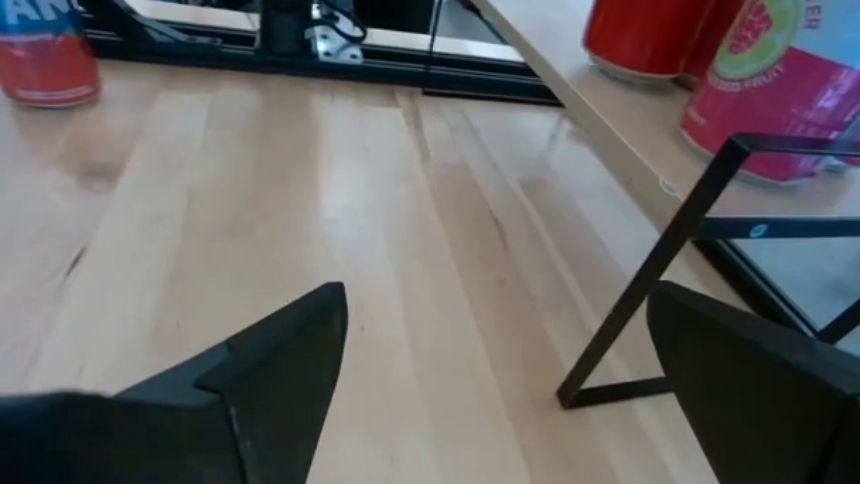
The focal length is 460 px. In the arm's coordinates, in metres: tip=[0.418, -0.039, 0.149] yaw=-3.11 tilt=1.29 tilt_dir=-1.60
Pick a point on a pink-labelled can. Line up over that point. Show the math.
Pink-labelled can: at (806, 71)
Spot straight below the gripper: below the picture
Offset right in the picture ≈ 0.118 m
Offset up in the picture ≈ 0.101 m
Picture right, in the arm's axes = (cos(yaw), sin(yaw)) = (cos(-3.11), sin(-3.11)) = (-1.000, -0.032)
Picture up, in the arm's axes = (-sin(yaw), cos(yaw)) = (0.032, -1.000)
Move = offset right × picture right + offset up × picture up = 0.118 × (-1.000, -0.032) + 0.101 × (0.032, -1.000) = (-0.115, -0.105) m
Target = tip + move = (0.418, -0.039) + (-0.115, -0.105) = (0.303, -0.144) m
Length of the move = √((-0.115)² + (-0.105)²) = 0.156 m
Lined up to begin with (within 0.02 m)? 0.156 ≥ 0.02, so no
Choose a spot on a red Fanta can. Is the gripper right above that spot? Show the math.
Red Fanta can: at (48, 65)
Spot straight below the gripper: below the picture
Offset right in the picture ≈ -0.308 m
Offset up in the picture ≈ 0.280 m
Picture right, in the arm's axes = (cos(yaw), sin(yaw)) = (cos(-3.11), sin(-3.11)) = (-1.000, -0.032)
Picture up, in the arm's axes = (-sin(yaw), cos(yaw)) = (0.032, -1.000)
Move = offset right × picture right + offset up × picture up = -0.308 × (-1.000, -0.032) + 0.280 × (0.032, -1.000) = (0.317, -0.270) m
Target = tip + move = (0.418, -0.039) + (0.317, -0.270) = (0.735, -0.309) m
Length of the move = √(0.317² + (-0.270)²) = 0.416 m
Lined up (within 0.02 m)? 0.416 ≥ 0.02, so no
